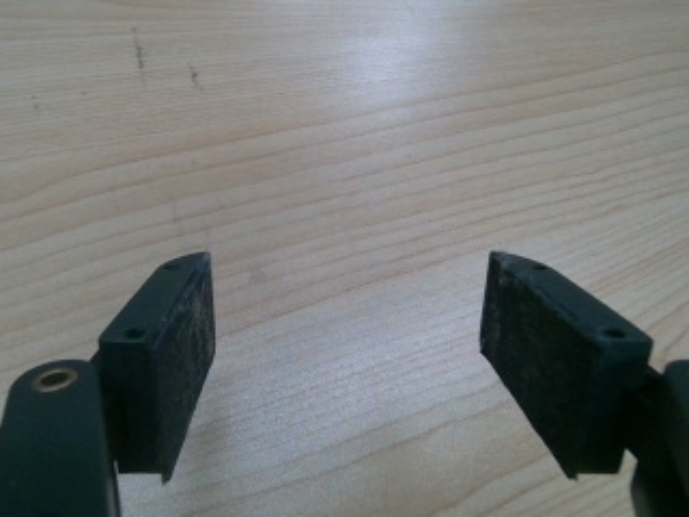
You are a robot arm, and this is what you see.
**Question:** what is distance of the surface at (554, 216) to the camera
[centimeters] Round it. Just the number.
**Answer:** 19

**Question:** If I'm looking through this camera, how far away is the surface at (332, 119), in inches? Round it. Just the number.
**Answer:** 8

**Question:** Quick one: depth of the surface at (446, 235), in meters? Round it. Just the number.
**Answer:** 0.17

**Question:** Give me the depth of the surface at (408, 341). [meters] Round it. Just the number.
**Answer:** 0.15

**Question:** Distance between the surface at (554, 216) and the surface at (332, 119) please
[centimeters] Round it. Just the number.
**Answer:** 10

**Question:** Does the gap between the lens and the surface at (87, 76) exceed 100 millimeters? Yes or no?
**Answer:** Yes

